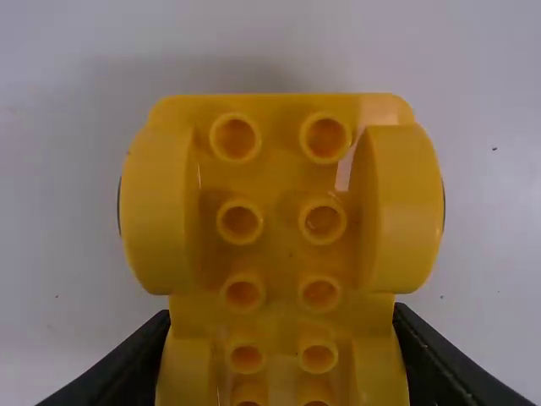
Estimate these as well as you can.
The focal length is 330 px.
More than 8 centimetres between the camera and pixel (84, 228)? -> Yes.
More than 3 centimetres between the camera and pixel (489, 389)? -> Yes.
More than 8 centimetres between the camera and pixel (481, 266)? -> Yes.
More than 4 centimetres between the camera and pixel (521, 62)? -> Yes.
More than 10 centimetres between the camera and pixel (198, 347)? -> No.
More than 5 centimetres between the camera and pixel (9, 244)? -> Yes.
